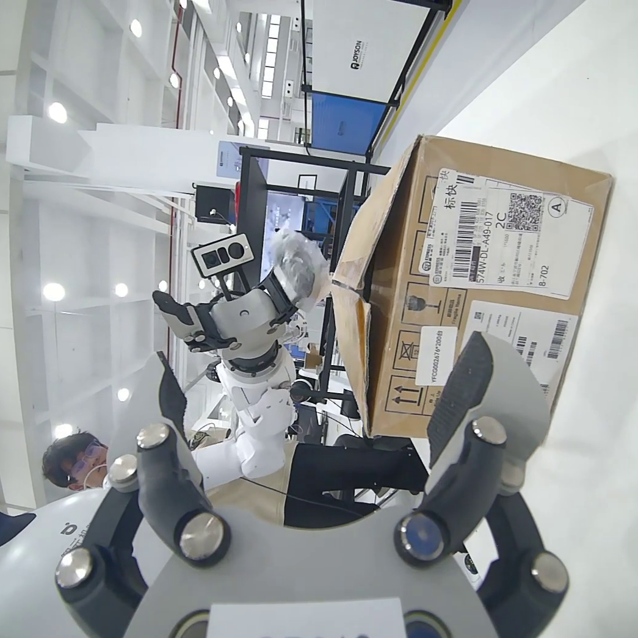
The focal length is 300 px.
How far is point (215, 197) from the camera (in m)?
3.272
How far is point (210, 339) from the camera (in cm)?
27.3
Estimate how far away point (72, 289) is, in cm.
397.5
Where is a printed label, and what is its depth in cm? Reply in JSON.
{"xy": [439, 352], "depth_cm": 24.0}
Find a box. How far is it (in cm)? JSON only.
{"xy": [463, 224], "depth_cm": 22.0}
